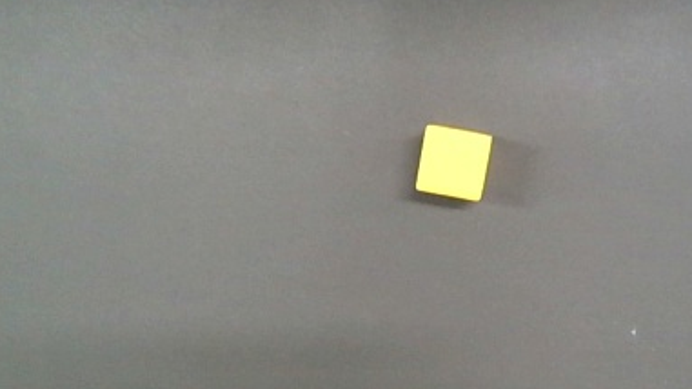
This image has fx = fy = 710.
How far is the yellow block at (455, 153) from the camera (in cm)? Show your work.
Actual size ≈ 5.1 cm
Opposite edges: (447, 197), (460, 129)
Size in pixels = sqrt((460 - 447)^2 + (197 - 129)^2) = 69 px
Distance = focal length * actual size / size in pixels = 710 * 5.1 / 69 = 52.5 cm
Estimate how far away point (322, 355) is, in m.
0.600
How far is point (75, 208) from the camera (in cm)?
60.0
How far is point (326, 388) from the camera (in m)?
0.603
